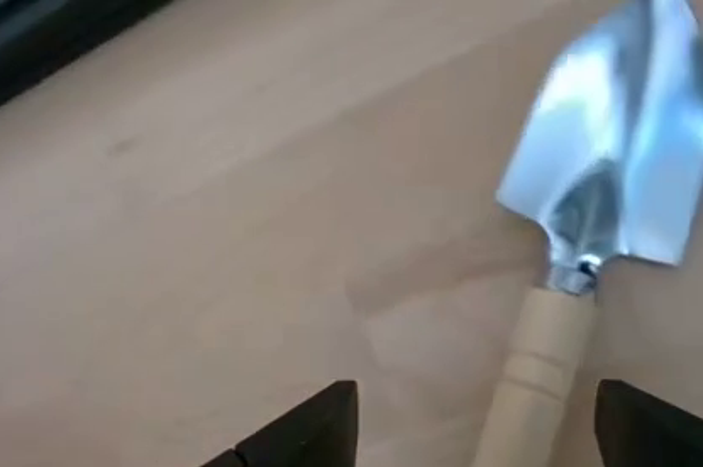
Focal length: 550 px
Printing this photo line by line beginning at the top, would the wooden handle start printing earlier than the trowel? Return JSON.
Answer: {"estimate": "no"}
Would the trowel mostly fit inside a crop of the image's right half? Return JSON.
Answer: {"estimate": "yes"}
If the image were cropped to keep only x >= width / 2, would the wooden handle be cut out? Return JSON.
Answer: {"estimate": "no"}
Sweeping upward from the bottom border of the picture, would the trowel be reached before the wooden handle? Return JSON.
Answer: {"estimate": "no"}
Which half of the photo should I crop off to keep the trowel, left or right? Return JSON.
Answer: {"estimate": "left"}
